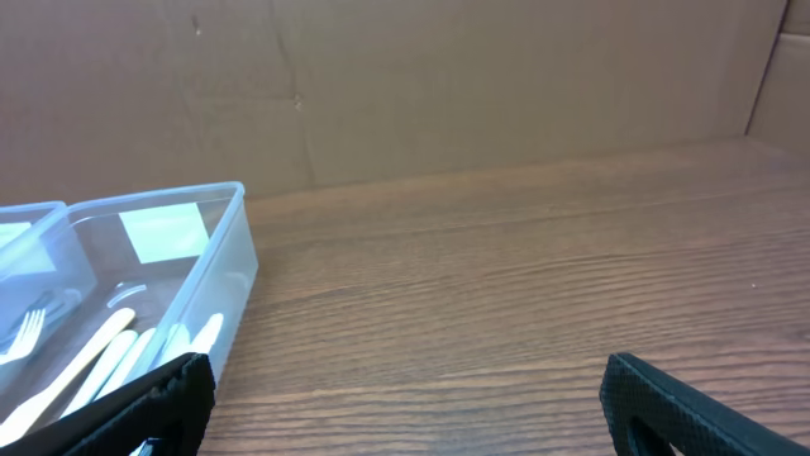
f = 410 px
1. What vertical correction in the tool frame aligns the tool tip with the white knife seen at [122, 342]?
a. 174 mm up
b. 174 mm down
b. 174 mm down
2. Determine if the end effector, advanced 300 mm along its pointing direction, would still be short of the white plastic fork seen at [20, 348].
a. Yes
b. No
b. No
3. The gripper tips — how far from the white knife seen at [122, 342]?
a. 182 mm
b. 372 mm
b. 372 mm
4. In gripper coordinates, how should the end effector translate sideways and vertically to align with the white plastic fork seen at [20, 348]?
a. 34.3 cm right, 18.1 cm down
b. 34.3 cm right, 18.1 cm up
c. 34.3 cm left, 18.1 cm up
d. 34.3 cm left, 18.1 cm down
d. 34.3 cm left, 18.1 cm down
